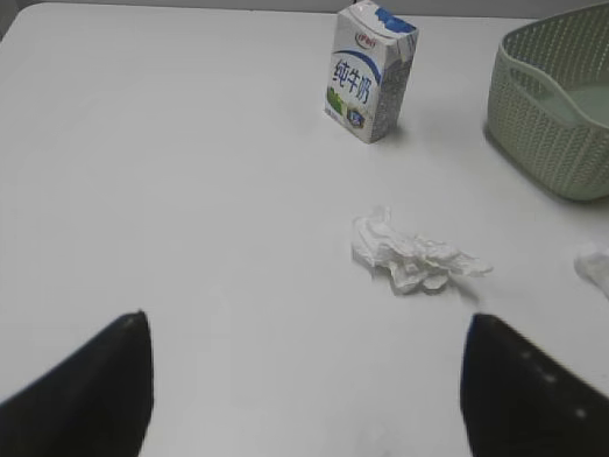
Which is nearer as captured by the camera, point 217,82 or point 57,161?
point 57,161

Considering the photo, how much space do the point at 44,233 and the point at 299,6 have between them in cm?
40.5

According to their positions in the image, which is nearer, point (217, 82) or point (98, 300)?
point (98, 300)

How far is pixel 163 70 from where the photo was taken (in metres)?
0.569

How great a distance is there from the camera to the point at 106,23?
62.1 cm

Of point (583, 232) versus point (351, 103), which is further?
point (351, 103)

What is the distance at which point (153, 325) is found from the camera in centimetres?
37.6

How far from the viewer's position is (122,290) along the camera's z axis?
0.393m

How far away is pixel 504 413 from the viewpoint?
0.329 feet

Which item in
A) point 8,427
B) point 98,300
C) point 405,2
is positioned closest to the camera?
point 8,427

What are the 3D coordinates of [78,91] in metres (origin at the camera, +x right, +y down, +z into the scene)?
(-0.214, -0.130, 0.537)

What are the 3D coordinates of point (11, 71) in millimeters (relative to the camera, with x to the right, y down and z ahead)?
(-287, -153, 552)

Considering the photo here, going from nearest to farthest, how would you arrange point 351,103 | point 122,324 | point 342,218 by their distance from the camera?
1. point 122,324
2. point 342,218
3. point 351,103

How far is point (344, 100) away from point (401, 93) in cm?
5.0

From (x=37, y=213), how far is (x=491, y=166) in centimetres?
37.5

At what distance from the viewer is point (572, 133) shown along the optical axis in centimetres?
42.6

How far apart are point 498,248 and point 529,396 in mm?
365

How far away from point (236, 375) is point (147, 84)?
322 mm

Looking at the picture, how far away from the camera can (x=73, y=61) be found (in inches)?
22.45

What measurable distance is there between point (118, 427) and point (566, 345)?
0.352 m

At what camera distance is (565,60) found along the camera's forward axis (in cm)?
56.4

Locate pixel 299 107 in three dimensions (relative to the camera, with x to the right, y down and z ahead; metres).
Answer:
(-0.004, -0.115, 0.541)

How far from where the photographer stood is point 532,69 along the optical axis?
1.432ft
